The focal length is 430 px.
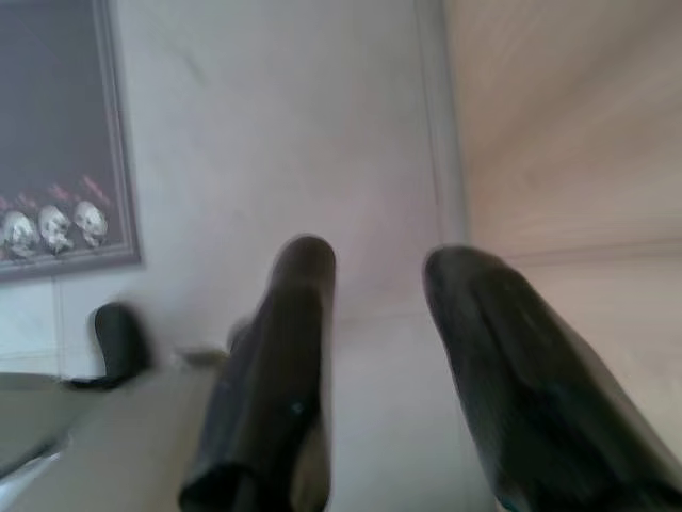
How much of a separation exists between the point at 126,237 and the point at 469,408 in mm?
664

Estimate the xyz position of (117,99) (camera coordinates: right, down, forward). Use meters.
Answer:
(-0.341, -0.231, 0.652)

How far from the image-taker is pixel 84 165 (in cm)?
64.4

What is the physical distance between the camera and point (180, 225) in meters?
0.647

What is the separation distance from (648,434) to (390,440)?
0.648 meters

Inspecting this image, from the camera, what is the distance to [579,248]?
392 millimetres

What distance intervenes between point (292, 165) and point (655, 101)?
1.535 feet

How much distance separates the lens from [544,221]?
44.9 cm

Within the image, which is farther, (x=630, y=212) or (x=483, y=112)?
(x=483, y=112)

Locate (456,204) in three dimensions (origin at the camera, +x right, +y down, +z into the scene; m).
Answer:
(0.178, -0.073, 0.664)

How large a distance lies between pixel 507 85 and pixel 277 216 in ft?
1.168

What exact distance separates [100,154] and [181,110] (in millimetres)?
138

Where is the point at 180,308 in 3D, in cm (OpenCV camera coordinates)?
(-24.0, 8.5, 64.1)

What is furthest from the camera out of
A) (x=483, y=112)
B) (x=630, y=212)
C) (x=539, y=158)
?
(x=483, y=112)

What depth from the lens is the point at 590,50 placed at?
1.141 feet

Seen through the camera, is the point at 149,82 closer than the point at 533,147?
No

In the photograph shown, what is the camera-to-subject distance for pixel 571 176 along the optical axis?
39.3 cm

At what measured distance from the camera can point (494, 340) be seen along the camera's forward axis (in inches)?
2.56

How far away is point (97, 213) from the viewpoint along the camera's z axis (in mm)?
641

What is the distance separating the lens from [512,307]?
0.222ft

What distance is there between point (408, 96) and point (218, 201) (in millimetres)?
334

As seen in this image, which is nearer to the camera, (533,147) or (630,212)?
(630,212)

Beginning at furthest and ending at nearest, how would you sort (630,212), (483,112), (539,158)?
(483,112) > (539,158) > (630,212)
